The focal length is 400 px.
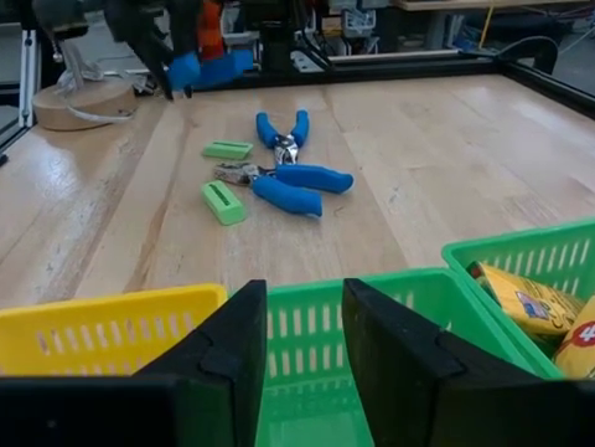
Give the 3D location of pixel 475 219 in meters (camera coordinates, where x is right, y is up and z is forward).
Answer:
(0.142, 0.003, 0.336)

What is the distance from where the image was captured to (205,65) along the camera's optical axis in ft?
1.127

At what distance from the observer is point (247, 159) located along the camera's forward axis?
0.434 meters

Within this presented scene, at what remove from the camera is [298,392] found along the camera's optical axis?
0.669 ft

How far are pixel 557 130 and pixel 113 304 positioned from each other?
0.508 m

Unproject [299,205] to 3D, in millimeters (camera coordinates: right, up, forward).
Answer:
(1, 15, 333)

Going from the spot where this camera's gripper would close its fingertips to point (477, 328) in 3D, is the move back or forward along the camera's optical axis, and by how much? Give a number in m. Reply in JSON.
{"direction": "forward", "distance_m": 0.068}

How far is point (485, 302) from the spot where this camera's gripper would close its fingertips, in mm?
108

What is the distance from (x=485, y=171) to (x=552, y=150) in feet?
0.312

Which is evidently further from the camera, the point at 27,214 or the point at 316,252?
the point at 27,214

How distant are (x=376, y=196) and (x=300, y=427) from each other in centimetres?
22.4

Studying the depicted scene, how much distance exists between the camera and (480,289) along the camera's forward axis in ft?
0.610

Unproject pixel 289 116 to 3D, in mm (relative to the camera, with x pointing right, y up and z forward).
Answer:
(-12, 143, 537)

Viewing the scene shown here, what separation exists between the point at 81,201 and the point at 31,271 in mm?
99

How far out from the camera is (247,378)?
0.224 ft

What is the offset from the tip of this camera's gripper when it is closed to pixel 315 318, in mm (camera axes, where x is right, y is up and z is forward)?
(7, -26, 81)

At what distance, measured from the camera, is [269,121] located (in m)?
0.526

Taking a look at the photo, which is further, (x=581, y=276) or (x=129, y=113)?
(x=129, y=113)

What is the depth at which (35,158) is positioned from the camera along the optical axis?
0.443m

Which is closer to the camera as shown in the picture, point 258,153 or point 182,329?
point 182,329

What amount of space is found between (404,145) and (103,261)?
0.332 metres

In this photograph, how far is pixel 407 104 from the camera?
0.568 m

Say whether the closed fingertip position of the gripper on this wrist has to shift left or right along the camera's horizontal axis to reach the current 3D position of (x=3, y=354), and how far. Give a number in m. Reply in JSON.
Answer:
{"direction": "left", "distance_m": 0.136}

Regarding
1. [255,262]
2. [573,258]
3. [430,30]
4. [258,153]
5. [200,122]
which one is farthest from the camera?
[430,30]

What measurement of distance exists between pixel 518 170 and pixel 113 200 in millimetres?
390

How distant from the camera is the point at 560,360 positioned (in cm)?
17.6

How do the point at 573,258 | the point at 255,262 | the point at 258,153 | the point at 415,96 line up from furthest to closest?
the point at 415,96 → the point at 258,153 → the point at 255,262 → the point at 573,258
